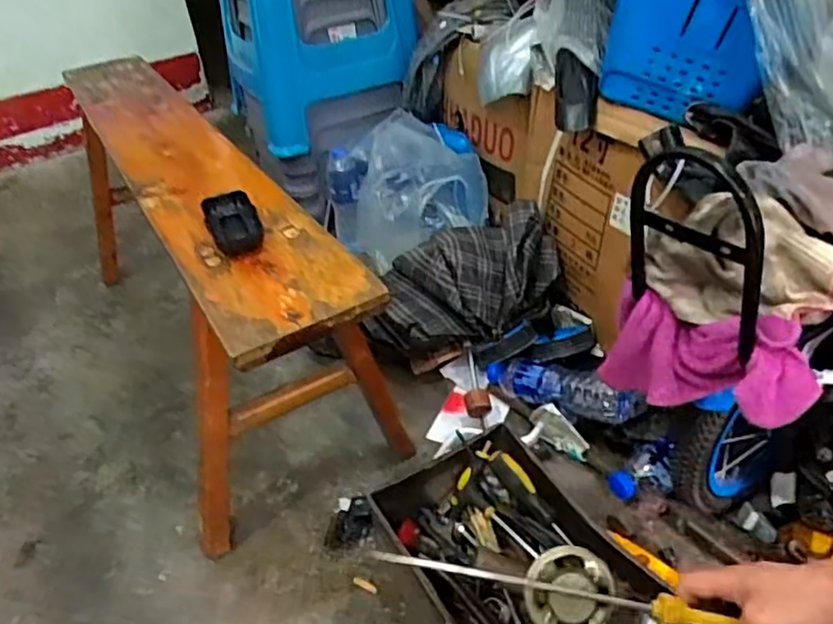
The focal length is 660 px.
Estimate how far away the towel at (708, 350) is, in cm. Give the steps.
Opposite edges: (611, 347), (820, 396)
True size ≈ 20.8 cm
Size in the image = √((820 − 611)² + (396 − 347)²) = 215 px
Distance = focal length × true size / size in the image = 660 × 20.8 / 215 = 63.9 cm
